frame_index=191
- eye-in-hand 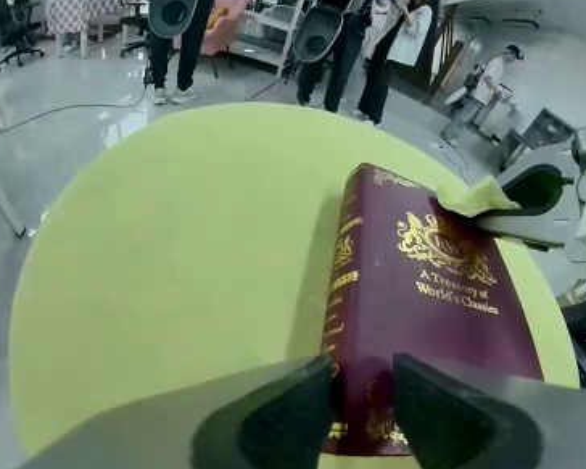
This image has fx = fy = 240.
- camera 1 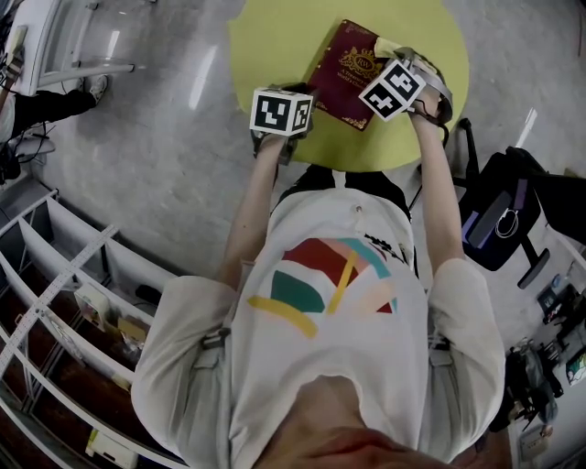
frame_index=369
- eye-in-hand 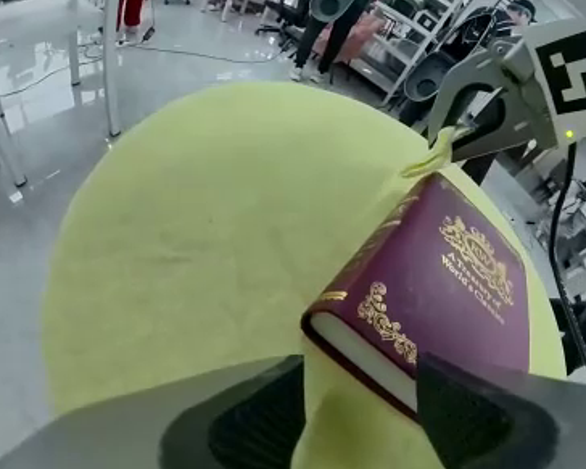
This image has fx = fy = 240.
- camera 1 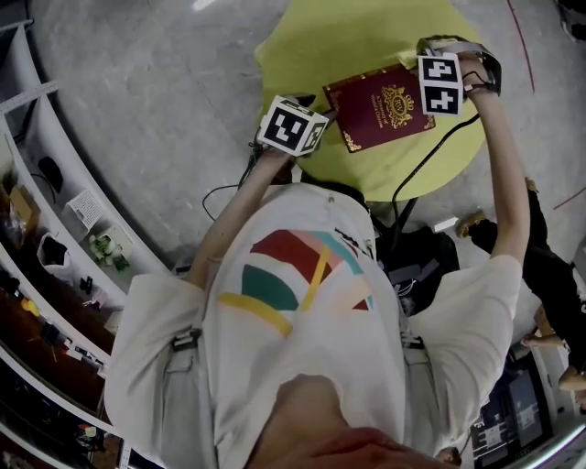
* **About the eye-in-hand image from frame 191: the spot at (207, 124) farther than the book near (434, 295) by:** 15 cm
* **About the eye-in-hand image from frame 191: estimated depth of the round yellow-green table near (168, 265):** 15 cm
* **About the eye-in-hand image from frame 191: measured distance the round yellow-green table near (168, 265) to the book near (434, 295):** 16 cm
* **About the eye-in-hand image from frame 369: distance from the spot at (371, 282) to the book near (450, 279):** 6 cm
